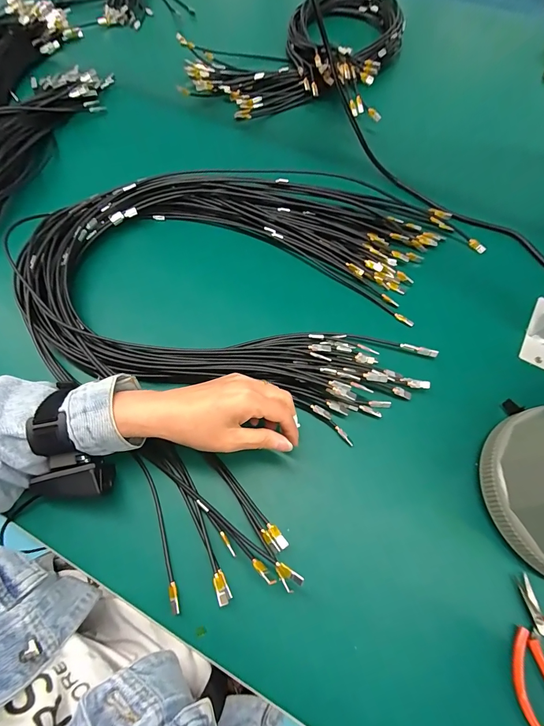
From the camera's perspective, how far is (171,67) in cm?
79.0

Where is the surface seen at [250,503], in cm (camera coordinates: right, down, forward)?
(-2.1, 13.5, 31.5)

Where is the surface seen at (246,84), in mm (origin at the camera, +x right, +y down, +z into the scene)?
(-47, -490, 628)

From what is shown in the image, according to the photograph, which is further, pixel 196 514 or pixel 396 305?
pixel 396 305

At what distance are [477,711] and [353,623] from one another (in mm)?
109

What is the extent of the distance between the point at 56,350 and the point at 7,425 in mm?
124

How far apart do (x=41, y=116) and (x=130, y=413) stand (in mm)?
570

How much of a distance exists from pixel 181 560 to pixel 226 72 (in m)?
0.790

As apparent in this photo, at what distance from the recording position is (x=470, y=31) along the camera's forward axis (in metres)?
0.727

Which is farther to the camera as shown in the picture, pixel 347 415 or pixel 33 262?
pixel 33 262

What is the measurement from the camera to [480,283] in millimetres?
455

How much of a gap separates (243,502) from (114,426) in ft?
0.449

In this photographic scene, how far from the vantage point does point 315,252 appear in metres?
0.460

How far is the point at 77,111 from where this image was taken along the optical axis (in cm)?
59.0

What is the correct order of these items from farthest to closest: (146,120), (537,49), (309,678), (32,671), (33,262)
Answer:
(537,49) > (146,120) > (33,262) > (309,678) > (32,671)

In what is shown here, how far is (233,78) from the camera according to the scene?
2.076ft

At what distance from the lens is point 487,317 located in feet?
1.416

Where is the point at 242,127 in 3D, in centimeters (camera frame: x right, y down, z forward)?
(-5.3, -40.6, 61.5)

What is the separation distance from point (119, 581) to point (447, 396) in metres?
0.382

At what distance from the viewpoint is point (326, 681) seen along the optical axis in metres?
0.277

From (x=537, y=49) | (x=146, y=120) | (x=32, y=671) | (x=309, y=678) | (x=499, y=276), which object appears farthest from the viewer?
(x=537, y=49)

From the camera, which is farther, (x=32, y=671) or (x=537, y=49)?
(x=537, y=49)

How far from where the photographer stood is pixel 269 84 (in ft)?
2.056
